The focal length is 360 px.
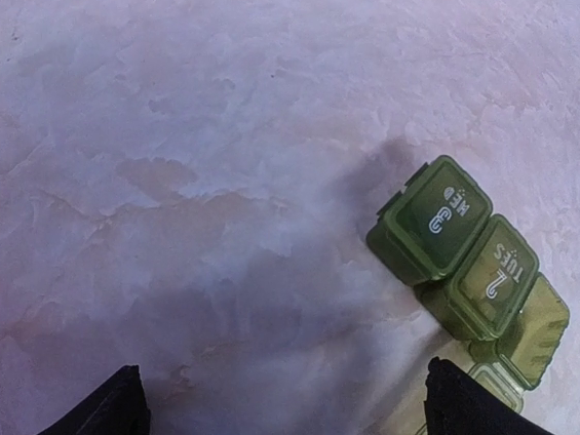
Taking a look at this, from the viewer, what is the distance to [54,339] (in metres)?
0.10

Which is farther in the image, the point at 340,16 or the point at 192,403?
the point at 340,16

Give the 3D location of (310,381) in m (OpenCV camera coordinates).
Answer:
(0.007, 0.053, 0.109)

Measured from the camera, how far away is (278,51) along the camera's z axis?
6.05 inches

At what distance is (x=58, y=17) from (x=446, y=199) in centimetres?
19.8

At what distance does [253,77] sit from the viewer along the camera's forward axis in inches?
5.72

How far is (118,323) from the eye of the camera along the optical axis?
0.338 ft

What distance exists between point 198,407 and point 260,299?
41 millimetres

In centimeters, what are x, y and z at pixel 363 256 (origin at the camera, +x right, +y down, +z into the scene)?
(2.6, 1.4, 12.7)

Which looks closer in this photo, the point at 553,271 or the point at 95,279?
the point at 95,279

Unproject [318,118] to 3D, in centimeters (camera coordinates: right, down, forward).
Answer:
(1.2, -4.0, 14.4)

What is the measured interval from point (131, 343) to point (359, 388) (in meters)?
0.07

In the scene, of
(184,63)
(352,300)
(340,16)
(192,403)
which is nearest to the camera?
(192,403)

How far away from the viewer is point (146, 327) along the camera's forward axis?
0.10m

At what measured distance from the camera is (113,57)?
13.6 centimetres

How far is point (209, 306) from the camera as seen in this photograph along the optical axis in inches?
4.37

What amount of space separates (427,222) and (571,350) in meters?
0.12

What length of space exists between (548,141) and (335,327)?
0.17 m

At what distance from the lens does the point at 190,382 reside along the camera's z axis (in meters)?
0.10

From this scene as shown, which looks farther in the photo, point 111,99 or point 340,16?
point 340,16

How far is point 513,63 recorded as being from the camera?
0.20 metres

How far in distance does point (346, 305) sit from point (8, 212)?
0.417 feet

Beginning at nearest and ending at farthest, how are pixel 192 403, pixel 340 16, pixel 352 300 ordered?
pixel 192 403 < pixel 352 300 < pixel 340 16
